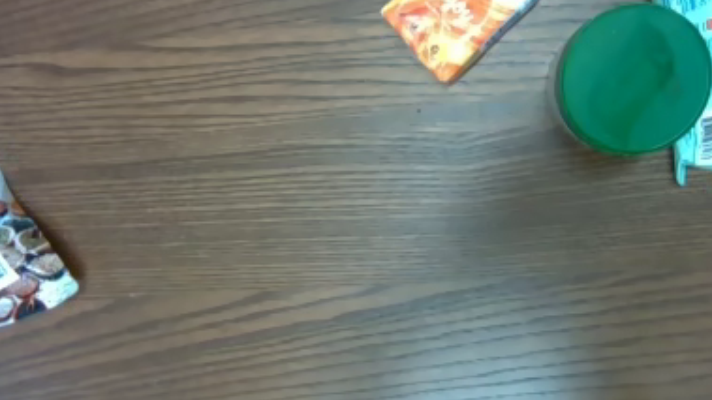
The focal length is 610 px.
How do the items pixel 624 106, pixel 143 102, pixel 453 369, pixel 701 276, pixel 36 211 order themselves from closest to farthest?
pixel 624 106 → pixel 701 276 → pixel 453 369 → pixel 143 102 → pixel 36 211

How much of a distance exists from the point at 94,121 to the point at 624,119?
0.325 metres

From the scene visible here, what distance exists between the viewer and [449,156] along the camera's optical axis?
1.186ft

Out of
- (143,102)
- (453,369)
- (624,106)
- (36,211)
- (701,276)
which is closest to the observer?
(624,106)

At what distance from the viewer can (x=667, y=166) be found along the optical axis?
0.330 meters

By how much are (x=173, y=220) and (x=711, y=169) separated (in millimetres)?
332

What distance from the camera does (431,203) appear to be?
1.209 ft

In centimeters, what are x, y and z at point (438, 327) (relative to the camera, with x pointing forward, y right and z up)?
(37.8, 5.3, -8.1)

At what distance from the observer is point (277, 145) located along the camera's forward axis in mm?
388

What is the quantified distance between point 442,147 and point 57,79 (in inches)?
9.87

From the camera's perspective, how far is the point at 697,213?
1.081 feet

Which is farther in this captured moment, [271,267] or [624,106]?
[271,267]

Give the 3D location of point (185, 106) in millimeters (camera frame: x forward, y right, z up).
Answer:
(399, -104, 58)

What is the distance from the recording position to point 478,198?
36.1 centimetres

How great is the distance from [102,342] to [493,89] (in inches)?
12.39

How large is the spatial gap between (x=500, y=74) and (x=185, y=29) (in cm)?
19.4

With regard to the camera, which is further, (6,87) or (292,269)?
(6,87)

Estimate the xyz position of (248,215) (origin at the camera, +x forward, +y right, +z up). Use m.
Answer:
(0.399, -0.066, -0.010)

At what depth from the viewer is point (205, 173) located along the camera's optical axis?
15.84 inches

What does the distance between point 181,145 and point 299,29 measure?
0.348ft

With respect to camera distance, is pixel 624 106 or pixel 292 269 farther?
pixel 292 269

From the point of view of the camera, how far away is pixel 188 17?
390mm

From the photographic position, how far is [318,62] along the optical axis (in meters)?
0.374
